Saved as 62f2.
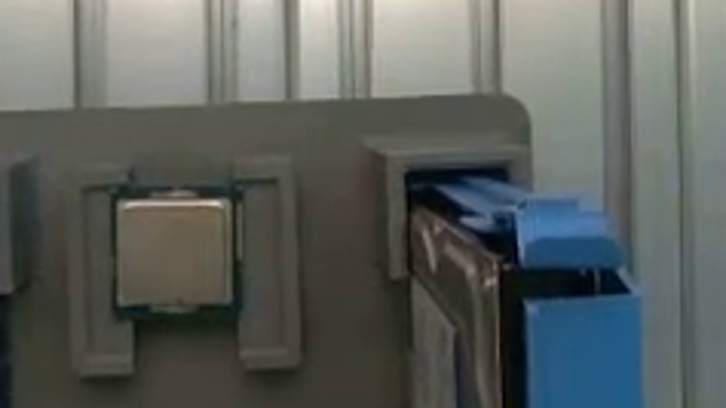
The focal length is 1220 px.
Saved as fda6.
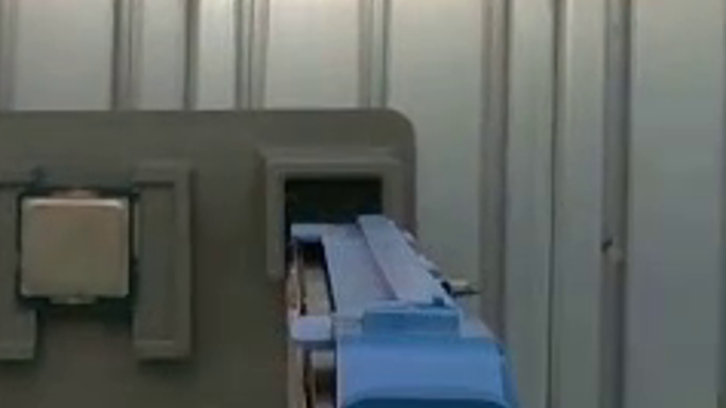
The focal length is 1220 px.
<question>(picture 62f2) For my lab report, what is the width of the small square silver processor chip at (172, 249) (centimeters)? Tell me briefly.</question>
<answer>Probably around 3.4 cm.</answer>
